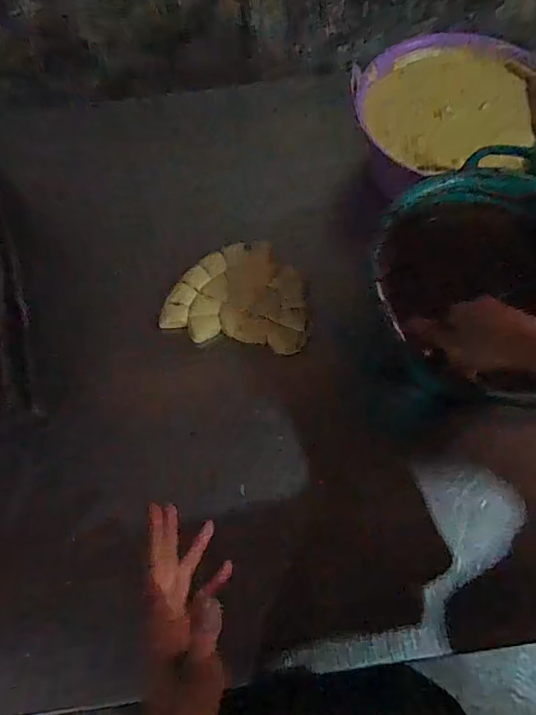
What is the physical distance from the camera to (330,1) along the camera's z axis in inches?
39.55

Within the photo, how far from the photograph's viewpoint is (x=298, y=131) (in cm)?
119.7

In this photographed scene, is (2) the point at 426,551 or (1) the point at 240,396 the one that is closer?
(2) the point at 426,551

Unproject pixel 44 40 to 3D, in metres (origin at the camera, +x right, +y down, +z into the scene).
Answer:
(-0.469, -0.666, 0.972)

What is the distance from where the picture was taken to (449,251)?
57.3 centimetres

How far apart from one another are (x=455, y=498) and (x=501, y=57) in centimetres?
59.4

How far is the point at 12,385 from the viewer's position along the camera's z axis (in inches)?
20.37

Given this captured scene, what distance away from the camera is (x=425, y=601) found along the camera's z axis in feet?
1.678

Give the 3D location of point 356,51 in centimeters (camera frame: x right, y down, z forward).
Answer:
(20.6, -71.3, 107.7)

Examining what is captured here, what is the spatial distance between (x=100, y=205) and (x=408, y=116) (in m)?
0.893

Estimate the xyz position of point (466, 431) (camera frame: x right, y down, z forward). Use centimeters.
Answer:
(23.9, 8.9, 55.7)

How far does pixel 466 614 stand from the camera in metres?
0.503

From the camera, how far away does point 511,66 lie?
637 millimetres

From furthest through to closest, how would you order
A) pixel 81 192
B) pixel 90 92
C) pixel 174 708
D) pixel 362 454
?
pixel 81 192 → pixel 90 92 → pixel 362 454 → pixel 174 708

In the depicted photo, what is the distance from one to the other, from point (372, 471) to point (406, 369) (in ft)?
0.443

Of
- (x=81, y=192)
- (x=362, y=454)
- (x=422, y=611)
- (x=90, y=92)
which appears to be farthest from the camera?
(x=81, y=192)

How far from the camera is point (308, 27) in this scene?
1.037 m

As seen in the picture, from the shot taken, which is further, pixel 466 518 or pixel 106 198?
pixel 106 198

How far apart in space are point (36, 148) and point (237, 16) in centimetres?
55.6

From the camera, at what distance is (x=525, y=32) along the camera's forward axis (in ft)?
3.639

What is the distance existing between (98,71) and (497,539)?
1176 millimetres

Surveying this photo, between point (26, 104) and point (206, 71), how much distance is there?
414mm
